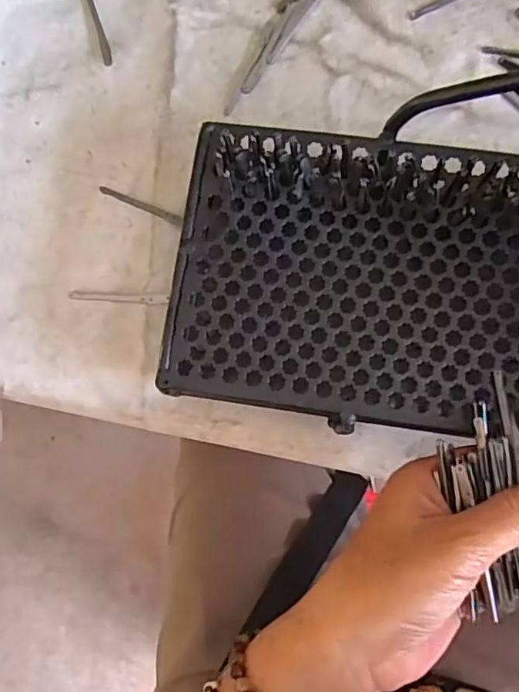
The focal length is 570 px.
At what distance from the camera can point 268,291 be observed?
11.37 inches

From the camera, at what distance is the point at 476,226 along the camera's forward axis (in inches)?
11.30

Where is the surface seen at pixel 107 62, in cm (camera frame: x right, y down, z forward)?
(-10.1, -18.9, 38.7)

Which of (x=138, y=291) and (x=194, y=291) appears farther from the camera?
(x=138, y=291)

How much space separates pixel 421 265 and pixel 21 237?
0.26 m

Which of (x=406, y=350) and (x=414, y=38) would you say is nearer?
(x=406, y=350)

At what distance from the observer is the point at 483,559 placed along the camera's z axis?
222 mm

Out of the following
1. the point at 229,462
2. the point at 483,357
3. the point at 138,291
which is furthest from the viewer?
the point at 229,462

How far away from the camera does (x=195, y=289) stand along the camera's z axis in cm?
29.1

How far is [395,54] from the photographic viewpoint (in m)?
0.37

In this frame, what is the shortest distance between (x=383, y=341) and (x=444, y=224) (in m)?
0.07

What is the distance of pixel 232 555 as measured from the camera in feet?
1.28

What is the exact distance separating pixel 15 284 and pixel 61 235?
0.143ft

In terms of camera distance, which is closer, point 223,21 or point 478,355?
point 478,355

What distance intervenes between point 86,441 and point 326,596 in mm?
811

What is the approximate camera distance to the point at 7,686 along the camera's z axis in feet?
3.05

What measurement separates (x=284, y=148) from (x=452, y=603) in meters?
0.23

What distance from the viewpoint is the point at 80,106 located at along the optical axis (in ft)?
1.27

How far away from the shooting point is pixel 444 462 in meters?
0.25

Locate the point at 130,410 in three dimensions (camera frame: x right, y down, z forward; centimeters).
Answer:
(-7.9, 3.9, 34.8)

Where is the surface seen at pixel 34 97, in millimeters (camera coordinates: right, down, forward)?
(-153, -169, 393)

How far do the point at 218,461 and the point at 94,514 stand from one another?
2.068ft

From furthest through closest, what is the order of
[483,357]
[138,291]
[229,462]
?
[229,462] → [138,291] → [483,357]
